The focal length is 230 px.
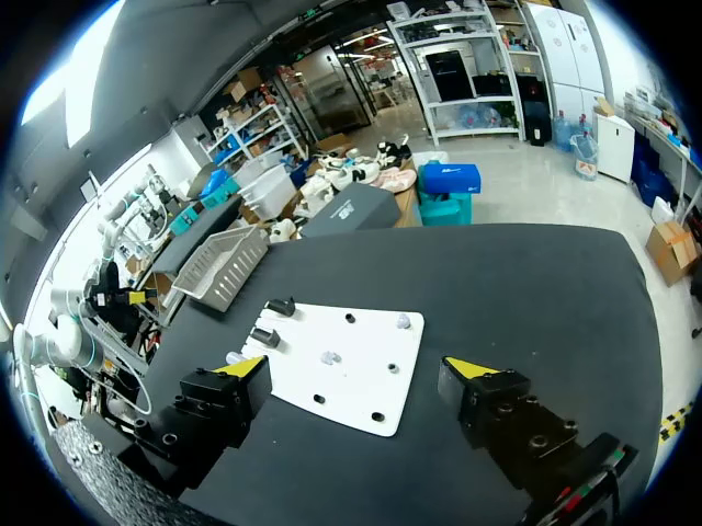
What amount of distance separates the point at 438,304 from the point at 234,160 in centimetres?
479.0

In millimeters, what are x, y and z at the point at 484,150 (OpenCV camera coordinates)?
(1438, -1399, 2032)

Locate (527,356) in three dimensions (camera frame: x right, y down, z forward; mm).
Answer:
(192, 92, 196)

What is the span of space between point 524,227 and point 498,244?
70 mm

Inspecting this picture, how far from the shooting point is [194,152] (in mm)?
3466

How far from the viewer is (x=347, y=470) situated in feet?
0.632

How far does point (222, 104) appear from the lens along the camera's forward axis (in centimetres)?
306.2

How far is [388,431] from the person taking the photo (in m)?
0.205

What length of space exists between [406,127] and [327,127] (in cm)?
139.3

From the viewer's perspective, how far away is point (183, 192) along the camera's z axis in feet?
11.413

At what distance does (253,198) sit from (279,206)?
225 mm

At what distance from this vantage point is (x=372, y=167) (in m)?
0.981

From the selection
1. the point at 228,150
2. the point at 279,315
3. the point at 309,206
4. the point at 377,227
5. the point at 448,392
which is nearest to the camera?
the point at 448,392

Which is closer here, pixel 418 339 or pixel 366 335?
pixel 418 339

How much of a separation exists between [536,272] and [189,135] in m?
5.644

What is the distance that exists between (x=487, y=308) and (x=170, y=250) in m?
2.329

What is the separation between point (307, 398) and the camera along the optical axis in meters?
0.267

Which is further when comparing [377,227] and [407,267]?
[377,227]

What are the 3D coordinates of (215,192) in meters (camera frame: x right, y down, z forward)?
(-1.391, -0.822, 1.884)

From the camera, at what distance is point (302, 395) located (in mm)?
273

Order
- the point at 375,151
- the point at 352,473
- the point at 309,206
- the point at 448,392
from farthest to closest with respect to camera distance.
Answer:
1. the point at 375,151
2. the point at 309,206
3. the point at 352,473
4. the point at 448,392

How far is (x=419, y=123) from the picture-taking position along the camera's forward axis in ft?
11.159
